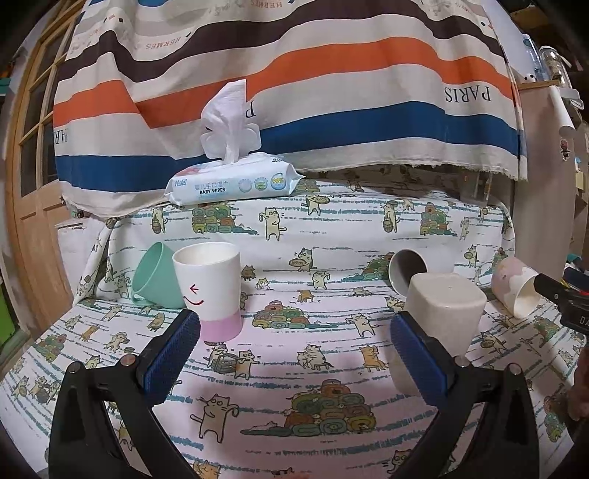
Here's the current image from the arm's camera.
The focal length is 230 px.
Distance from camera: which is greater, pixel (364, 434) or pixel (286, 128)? pixel (286, 128)
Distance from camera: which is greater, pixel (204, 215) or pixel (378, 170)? pixel (378, 170)
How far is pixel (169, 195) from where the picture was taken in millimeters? 318 mm
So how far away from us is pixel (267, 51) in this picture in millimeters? 311 mm
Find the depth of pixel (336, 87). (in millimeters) 323 mm
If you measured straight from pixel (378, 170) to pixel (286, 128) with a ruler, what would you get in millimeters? 250 mm
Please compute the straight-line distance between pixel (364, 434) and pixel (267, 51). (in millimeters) 563 mm
